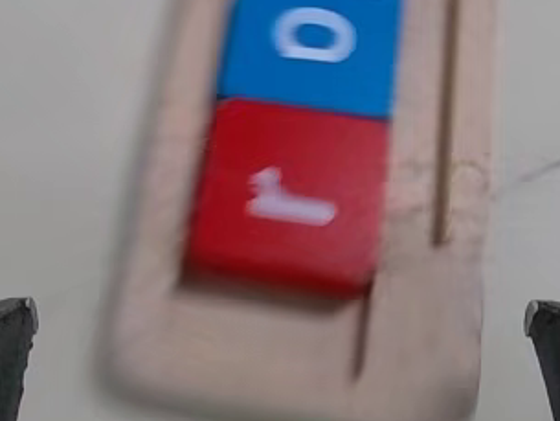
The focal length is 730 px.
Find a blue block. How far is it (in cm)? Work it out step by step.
Location: (313, 32)
Endpoints: (231, 28), (394, 50)
Apparent span = √((394 − 231)² + (50 − 28)²) = 164 px
Physical span ≈ 2.9 cm
Distance = focal length × physical span / apparent span = 730 × 2.9 / 164 = 12.9 cm
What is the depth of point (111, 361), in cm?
11.2
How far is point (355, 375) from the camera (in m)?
0.112
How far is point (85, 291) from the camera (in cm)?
11.7
